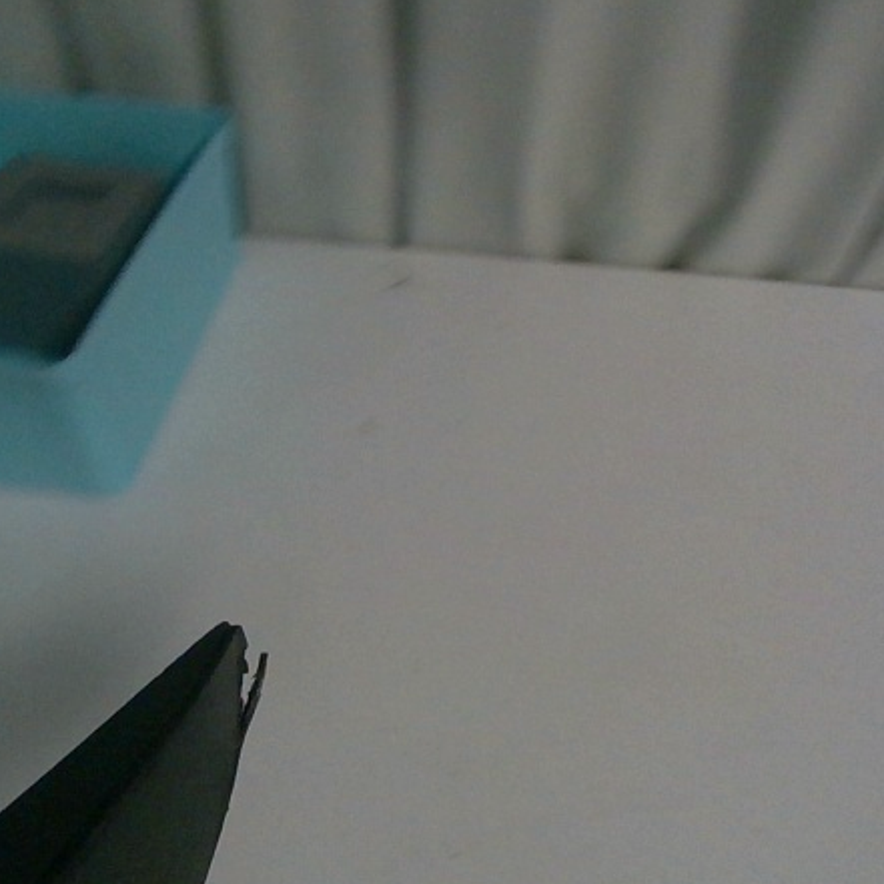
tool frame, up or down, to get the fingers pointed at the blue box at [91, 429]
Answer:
down
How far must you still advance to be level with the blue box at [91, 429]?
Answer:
24.9 cm
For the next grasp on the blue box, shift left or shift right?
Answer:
left
